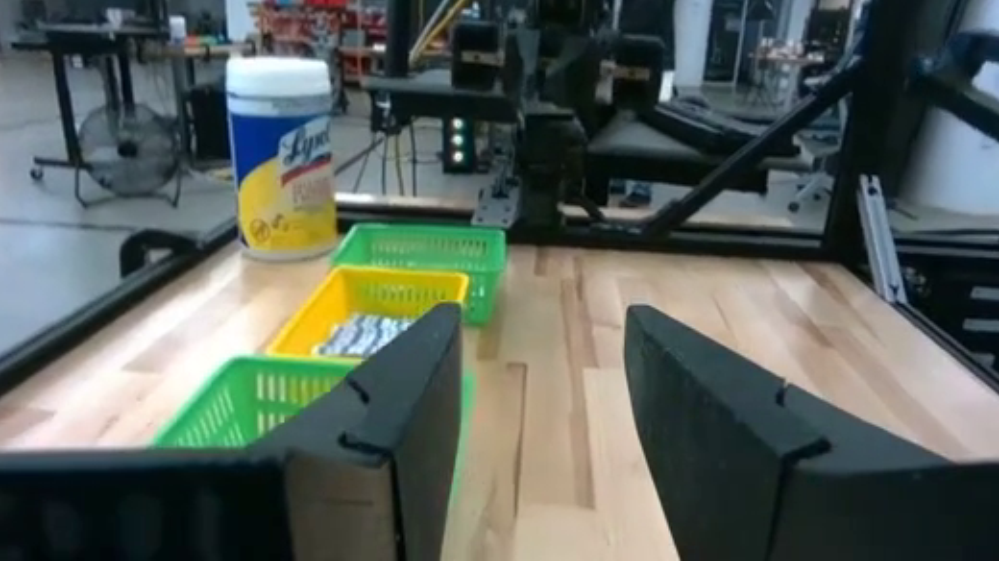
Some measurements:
Question: Determine whether the yellow bin at pixel 358,291 or the fan at pixel 127,137 is closer to the camera.
[1] the fan
[2] the yellow bin
Answer: 2

Question: Ignore everything else; how wide is the fan at pixel 127,137?
[1] 0.35 m
[2] 0.56 m
Answer: 2

